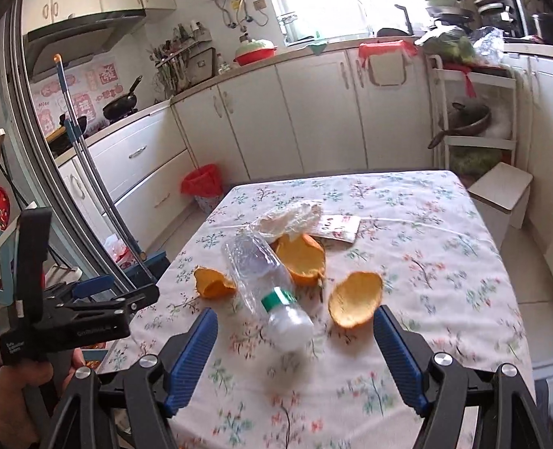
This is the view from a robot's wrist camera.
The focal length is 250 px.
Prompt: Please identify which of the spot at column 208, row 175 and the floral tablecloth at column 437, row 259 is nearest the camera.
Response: The floral tablecloth at column 437, row 259.

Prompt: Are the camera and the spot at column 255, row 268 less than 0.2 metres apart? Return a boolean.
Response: False

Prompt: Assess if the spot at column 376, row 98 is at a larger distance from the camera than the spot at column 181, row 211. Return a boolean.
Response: False

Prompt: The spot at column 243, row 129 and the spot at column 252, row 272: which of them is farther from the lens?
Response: The spot at column 243, row 129.

